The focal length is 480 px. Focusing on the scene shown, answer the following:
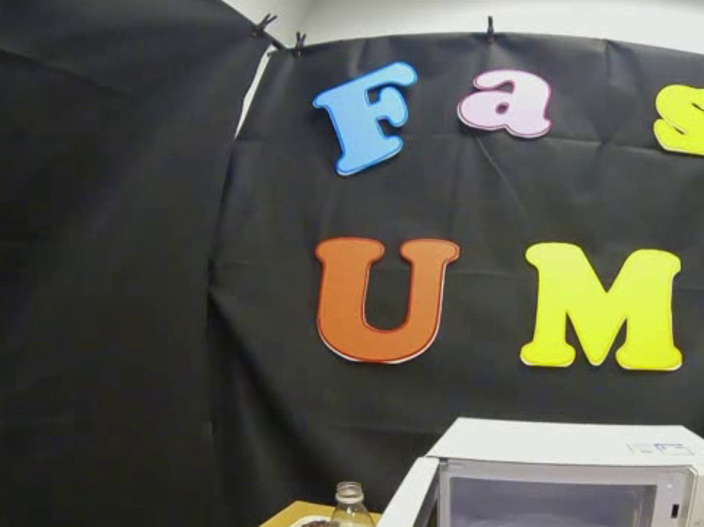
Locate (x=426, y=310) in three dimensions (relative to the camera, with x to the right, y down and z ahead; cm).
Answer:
(15.3, 11.1, 94.6)

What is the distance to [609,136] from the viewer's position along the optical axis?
933 mm

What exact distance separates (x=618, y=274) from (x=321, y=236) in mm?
651

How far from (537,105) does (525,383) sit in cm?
74.6

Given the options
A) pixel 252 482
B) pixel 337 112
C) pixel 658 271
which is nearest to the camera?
pixel 658 271

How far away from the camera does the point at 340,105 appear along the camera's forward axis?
1.154 meters

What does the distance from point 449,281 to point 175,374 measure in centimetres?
61.9

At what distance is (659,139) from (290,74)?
97.4 centimetres

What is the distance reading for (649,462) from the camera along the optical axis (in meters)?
0.390

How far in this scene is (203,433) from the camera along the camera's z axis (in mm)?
930

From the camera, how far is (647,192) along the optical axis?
34.34 inches

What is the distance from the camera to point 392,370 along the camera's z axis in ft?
3.033

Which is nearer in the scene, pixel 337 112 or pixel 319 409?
pixel 319 409

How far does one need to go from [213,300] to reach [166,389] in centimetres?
24.7

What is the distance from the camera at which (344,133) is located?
44.39 inches

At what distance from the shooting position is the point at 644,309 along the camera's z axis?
0.809 m

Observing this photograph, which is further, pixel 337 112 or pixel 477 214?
pixel 337 112

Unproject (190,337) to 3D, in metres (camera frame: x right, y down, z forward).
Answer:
(-0.358, 0.153, 0.961)

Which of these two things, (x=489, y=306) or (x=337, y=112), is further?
(x=337, y=112)

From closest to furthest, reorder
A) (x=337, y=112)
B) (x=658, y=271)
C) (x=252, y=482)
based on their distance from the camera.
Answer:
(x=658, y=271)
(x=252, y=482)
(x=337, y=112)

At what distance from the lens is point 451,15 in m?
1.191

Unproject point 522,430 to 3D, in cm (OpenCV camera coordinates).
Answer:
(24.9, 28.6, 62.4)

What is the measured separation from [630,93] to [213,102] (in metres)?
0.993
